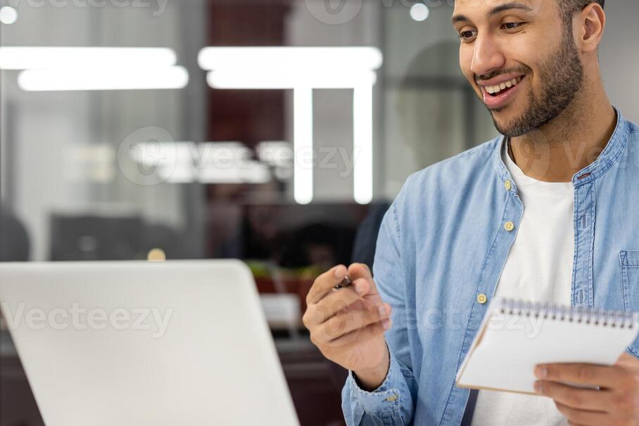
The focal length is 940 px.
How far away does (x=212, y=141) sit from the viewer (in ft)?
7.77

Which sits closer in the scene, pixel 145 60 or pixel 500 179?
pixel 500 179

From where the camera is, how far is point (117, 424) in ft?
3.51

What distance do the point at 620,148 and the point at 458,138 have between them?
70 cm

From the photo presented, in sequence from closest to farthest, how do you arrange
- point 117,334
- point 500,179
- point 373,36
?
point 117,334
point 500,179
point 373,36

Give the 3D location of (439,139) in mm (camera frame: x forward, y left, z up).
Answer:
(2312, -296, 181)

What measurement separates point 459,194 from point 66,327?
908 millimetres

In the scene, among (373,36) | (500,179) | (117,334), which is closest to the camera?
(117,334)

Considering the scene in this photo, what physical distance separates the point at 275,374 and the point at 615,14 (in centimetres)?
167

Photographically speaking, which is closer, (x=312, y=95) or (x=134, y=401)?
(x=134, y=401)

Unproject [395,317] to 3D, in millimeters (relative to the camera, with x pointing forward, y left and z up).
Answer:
(1714, -139, -189)

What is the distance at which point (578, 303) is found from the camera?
5.13ft

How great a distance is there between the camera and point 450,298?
5.46ft

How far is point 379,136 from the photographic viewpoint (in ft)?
7.63

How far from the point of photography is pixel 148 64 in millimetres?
2377

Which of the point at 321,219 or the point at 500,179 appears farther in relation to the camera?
the point at 321,219

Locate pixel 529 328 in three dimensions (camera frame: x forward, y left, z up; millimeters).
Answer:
(946, -212, -117)

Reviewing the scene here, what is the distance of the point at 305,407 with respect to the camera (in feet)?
7.93

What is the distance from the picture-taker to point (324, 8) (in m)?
2.34

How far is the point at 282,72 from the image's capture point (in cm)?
236

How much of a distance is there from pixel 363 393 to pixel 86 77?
1.26 meters

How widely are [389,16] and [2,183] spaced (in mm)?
1048

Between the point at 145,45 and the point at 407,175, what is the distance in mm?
728
